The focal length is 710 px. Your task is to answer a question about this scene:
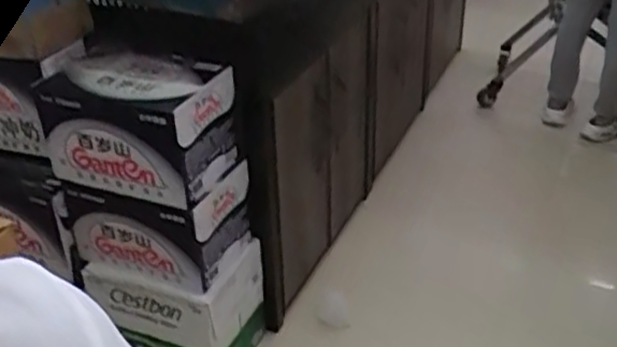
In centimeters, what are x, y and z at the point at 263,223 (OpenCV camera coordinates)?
(-10.5, 11.9, 167.2)

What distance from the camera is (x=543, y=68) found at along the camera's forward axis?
7.875 feet

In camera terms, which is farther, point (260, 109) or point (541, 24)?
point (541, 24)

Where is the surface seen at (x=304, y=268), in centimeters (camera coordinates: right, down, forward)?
(-1.0, 25.8, 192.9)

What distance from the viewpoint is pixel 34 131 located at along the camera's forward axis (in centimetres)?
151.0

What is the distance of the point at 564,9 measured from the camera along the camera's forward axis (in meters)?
2.198

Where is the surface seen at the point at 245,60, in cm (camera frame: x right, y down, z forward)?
(-13.1, -23.6, 148.4)

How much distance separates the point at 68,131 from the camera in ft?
4.753

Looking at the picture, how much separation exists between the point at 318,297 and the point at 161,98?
0.892m

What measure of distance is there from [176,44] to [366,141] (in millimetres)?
706

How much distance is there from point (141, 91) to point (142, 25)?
26.4 centimetres

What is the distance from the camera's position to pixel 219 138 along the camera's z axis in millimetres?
1443

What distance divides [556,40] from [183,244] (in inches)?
57.69

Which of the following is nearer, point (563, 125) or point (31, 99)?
point (31, 99)

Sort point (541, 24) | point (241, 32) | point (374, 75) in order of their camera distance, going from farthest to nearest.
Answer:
point (541, 24)
point (374, 75)
point (241, 32)

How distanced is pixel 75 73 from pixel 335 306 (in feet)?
3.292

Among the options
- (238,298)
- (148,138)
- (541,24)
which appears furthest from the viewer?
(541,24)

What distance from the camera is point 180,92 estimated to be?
4.587ft

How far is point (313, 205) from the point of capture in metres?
1.823

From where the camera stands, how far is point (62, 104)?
1423 mm

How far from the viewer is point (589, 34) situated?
2.294m

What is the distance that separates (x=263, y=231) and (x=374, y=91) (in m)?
0.606

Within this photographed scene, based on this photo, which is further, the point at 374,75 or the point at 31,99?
the point at 374,75
